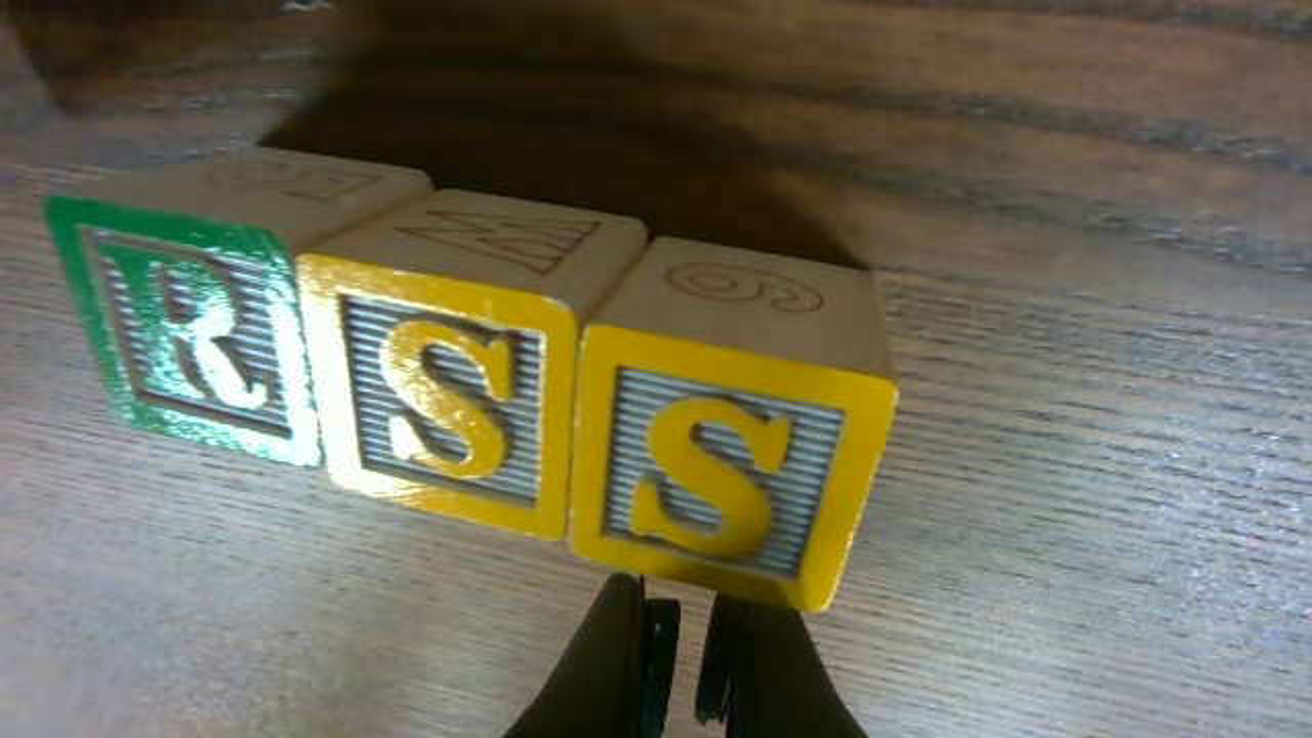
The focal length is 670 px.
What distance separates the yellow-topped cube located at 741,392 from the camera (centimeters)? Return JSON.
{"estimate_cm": 6.2}
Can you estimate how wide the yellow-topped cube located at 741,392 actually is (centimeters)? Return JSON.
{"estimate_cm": 2.9}
